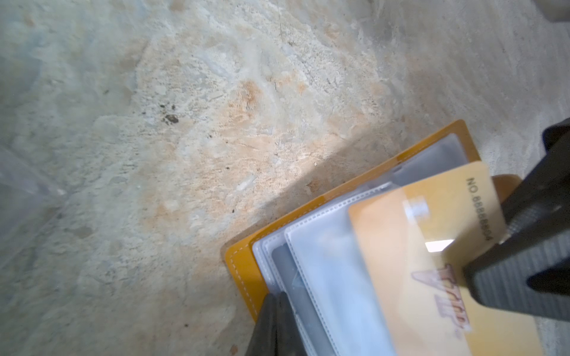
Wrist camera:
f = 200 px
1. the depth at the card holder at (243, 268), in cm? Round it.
Maybe 10 centimetres.
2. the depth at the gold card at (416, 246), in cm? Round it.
Maybe 8 centimetres.
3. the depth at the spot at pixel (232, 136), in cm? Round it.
Maybe 11 centimetres.
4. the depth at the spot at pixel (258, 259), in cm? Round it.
Maybe 10 centimetres.
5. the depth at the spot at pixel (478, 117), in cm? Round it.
Maybe 18 centimetres.
